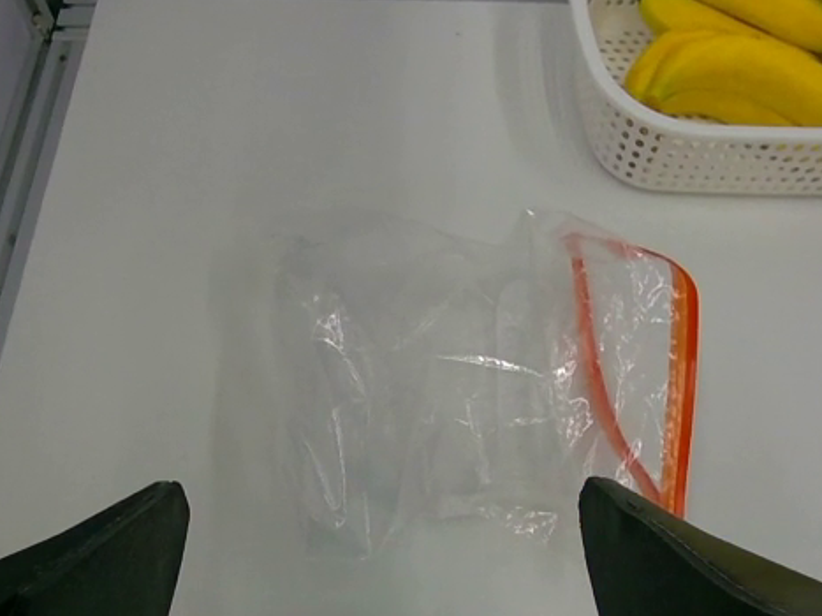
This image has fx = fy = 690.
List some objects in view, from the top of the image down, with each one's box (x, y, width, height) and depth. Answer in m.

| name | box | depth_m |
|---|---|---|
| yellow banana | [625, 30, 90, 70] | 0.509 |
| yellow banana | [660, 90, 134, 37] | 0.512 |
| clear plastic bag | [275, 211, 422, 345] | 0.461 |

